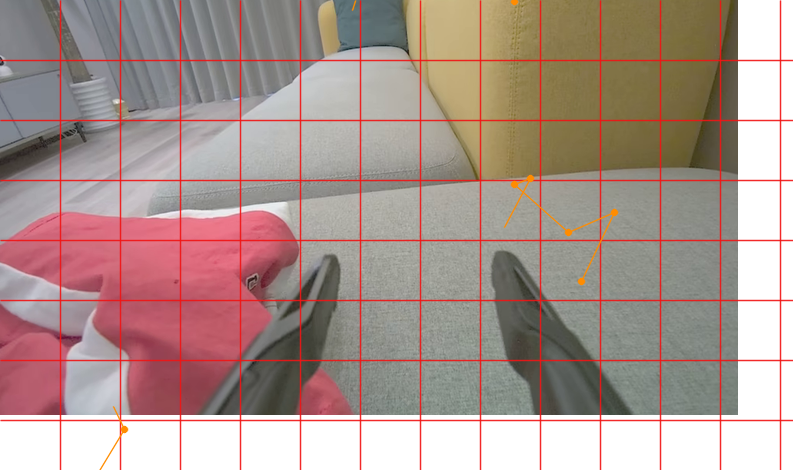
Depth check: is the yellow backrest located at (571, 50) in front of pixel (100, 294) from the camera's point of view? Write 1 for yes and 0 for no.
0

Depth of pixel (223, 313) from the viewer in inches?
6.2 in

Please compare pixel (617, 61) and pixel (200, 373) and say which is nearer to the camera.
pixel (200, 373)

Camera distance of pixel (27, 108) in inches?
96.2 in

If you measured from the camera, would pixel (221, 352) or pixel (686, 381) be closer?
pixel (221, 352)

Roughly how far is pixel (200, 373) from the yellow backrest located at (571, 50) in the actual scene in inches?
20.4 in

